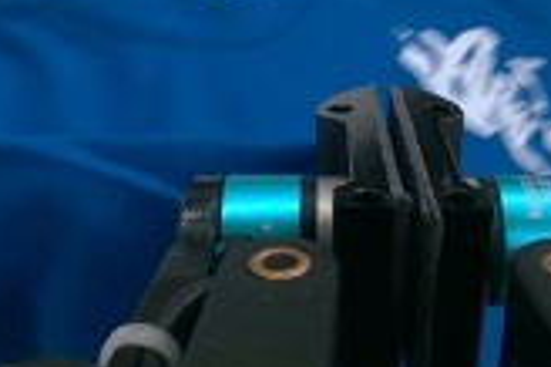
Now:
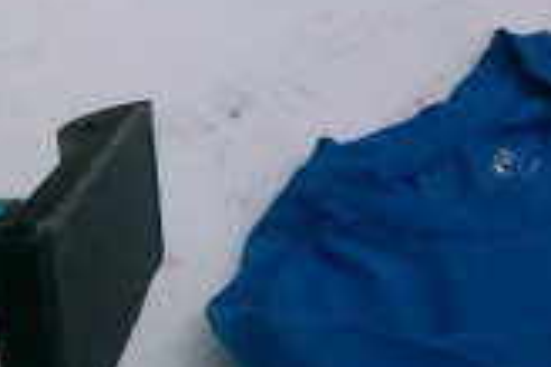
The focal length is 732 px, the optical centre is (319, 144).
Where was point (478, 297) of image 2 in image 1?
[163, 102]
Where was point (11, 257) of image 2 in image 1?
on the gripper
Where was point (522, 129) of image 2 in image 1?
out of view
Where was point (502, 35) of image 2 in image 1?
out of view
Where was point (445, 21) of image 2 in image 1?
out of view
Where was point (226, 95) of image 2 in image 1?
out of view
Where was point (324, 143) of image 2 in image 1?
out of view
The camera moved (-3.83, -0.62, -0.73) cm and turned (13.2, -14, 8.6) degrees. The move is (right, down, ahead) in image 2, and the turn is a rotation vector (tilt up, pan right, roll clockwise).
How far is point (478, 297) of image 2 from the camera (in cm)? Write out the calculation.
Match in image 1: (163, 102)
Lens distortion: small
With the camera's turn undone = (163, 102) rotated by (-13.2, 14, -8.6) degrees = (352, 282)
Parallax in x = 352 - 478 = -126 px
Pixels from centre = 352 - 319 = 33 px
Depth = (focal length · move right - pixels from centre · move ahead) / parallax = (732 · (-3.83) - 33 · (-0.73)) / (-126) = (-2803.56 - (-24.09)) / (-126) = -2779.47 / (-126) = 22.1 cm
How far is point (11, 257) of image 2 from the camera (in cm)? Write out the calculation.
Match in image 1: it moves with the camera, so can't triangulate
Depth ≈ 7.1 cm
